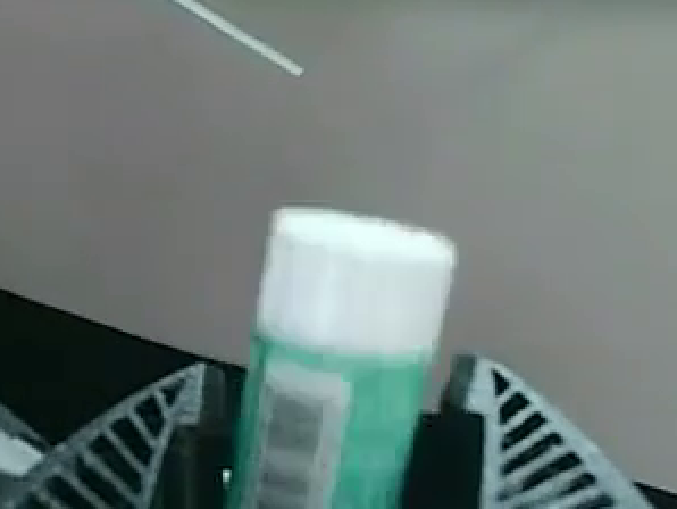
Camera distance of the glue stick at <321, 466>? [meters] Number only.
0.115
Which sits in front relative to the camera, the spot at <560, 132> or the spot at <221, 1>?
spot at <560, 132>
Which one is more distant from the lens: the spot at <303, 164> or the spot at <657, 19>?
spot at <303, 164>
